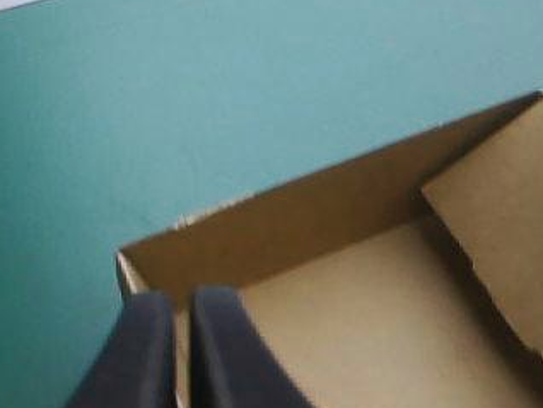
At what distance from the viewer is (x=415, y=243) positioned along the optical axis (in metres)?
0.59

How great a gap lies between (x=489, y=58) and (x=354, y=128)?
0.13 meters

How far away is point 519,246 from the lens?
1.723 feet

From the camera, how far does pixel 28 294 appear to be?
559 millimetres

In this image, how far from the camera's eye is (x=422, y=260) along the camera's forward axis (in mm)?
582

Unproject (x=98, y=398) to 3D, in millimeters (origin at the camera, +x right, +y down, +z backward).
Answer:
(-18, 20, -88)

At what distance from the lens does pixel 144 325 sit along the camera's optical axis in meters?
0.10

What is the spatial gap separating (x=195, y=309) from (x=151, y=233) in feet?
1.58

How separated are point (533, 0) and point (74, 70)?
1.230 ft

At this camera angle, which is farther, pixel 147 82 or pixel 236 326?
pixel 147 82

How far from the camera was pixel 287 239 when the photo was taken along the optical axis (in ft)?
1.76

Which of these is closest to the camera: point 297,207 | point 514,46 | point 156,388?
point 156,388

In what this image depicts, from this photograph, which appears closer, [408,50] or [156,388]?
[156,388]

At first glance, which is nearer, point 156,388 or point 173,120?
point 156,388

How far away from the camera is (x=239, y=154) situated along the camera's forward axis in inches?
24.47

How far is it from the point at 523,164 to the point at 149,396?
457 mm

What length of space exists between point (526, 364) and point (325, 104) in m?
0.23

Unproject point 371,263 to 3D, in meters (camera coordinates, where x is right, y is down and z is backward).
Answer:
(0.065, 0.039, -0.580)

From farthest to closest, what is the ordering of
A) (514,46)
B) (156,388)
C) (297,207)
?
1. (514,46)
2. (297,207)
3. (156,388)

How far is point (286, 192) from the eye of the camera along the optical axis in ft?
1.59

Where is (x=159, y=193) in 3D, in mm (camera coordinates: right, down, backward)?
(-80, -7, -603)

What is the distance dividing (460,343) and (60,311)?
0.25 metres

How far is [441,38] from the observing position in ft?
2.24
